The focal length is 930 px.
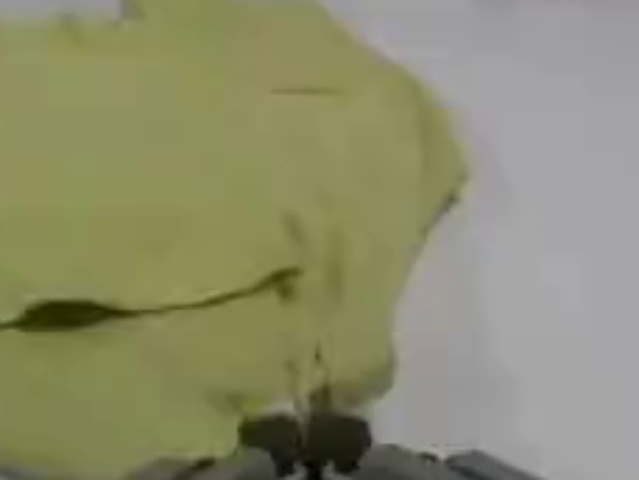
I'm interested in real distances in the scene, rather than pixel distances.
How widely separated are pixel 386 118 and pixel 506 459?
0.20m

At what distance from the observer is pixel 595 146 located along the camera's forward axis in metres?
0.42

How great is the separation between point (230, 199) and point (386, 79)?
0.13 m

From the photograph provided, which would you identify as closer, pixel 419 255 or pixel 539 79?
pixel 419 255

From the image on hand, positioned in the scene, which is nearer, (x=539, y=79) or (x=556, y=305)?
(x=556, y=305)

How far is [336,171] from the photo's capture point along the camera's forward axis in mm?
382

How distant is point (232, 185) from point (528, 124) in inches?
5.94

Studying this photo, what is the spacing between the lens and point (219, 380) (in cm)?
27.4

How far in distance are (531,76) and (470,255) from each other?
180 mm

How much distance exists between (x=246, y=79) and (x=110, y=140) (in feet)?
0.28

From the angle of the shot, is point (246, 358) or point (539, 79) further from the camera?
point (539, 79)

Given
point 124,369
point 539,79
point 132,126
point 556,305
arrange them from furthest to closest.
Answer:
point 539,79 → point 132,126 → point 556,305 → point 124,369

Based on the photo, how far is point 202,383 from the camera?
272 mm

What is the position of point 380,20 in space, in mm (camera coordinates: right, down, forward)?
(36, -130, 550)

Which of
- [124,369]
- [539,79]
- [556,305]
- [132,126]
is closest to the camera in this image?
[124,369]

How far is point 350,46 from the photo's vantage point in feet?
1.59

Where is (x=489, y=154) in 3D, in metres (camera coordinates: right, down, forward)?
(0.074, -0.037, 0.407)

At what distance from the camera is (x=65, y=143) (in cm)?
40.3

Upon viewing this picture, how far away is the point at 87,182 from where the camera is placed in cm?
37.3

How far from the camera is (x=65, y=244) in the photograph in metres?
0.33

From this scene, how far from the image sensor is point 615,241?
1.145 feet

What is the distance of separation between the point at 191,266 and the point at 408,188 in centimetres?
10.0

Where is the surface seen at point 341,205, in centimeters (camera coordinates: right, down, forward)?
(0.8, -1.4, 36.0)
